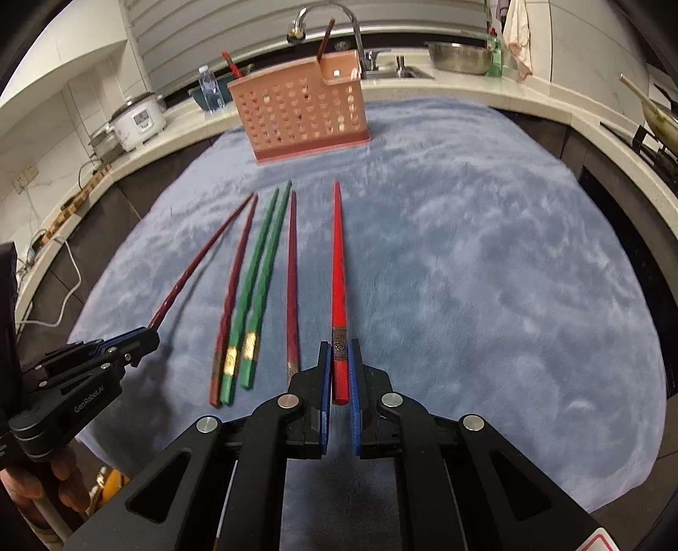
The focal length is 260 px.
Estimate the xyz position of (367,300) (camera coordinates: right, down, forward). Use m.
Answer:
(0.018, 0.011, 0.180)

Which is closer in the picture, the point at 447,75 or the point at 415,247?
the point at 415,247

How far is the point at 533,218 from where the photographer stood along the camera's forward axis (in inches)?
7.61

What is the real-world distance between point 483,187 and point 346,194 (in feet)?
0.480

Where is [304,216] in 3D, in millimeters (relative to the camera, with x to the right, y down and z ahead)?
(-35, -68, 252)

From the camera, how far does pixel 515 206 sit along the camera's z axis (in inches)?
8.18

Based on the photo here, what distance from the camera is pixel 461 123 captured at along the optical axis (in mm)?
354

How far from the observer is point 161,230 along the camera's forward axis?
305 mm

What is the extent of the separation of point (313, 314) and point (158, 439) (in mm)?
157

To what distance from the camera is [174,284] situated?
22.8 cm

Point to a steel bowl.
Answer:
[458, 57]

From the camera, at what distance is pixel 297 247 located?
22.6cm

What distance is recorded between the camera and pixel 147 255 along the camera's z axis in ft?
0.890

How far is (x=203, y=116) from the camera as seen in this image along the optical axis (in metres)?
0.689

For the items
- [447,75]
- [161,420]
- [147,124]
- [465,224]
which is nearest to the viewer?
[161,420]

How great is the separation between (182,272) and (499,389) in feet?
0.949

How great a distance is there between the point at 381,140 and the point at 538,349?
1.079 ft

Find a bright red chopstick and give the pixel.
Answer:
(337,263)

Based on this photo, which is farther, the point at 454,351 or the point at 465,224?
the point at 465,224
